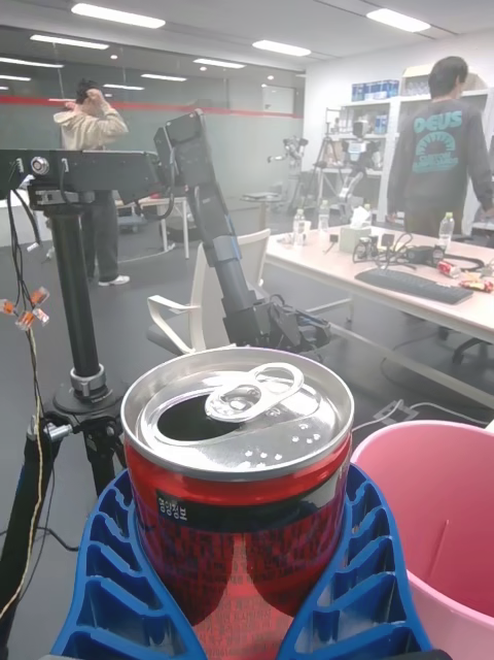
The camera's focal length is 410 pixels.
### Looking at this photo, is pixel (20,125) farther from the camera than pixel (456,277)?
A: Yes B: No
A

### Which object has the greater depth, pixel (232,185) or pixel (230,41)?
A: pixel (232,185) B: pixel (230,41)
A

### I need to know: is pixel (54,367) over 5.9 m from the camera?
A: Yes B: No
B

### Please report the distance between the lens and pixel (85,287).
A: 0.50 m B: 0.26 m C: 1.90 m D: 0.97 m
A

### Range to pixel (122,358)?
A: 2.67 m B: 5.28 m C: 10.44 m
A

